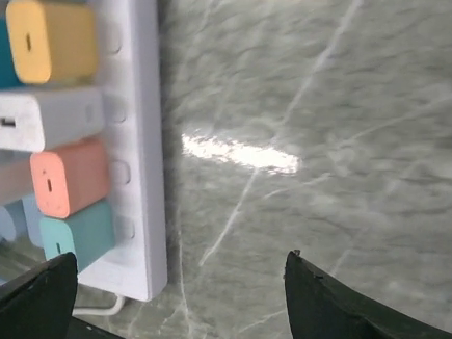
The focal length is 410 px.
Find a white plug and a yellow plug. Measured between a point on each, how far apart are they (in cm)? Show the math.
White plug: pixel (29, 120), depth ≈ 22.3 cm
Yellow plug: pixel (52, 33), depth ≈ 21.8 cm
Offset in the image plane ≈ 4.8 cm
Depth offset = 22.3 − 21.8 = 0.5 cm
Distance = √(offset in the image plane² + depth offset²) = √(4.8² + 0.5²) = 4.8 cm
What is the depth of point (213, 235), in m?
0.299
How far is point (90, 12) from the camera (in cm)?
24.1
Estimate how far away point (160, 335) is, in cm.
36.1
